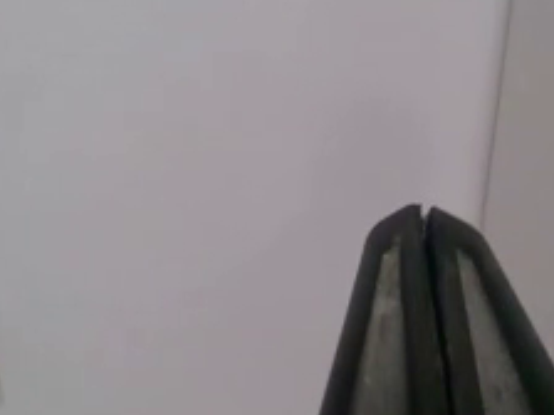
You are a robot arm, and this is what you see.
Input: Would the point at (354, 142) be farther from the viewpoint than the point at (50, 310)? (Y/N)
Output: N
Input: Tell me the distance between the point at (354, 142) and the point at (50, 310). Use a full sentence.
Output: From the point at (354, 142) to the point at (50, 310) it is 42.3 cm.
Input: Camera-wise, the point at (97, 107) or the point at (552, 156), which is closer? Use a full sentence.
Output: Of the two, the point at (97, 107) and the point at (552, 156), the one nearest the camera is the point at (552, 156).
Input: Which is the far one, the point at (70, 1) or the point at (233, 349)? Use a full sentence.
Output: Between the point at (70, 1) and the point at (233, 349), the greater distance from the camera belongs to the point at (233, 349).
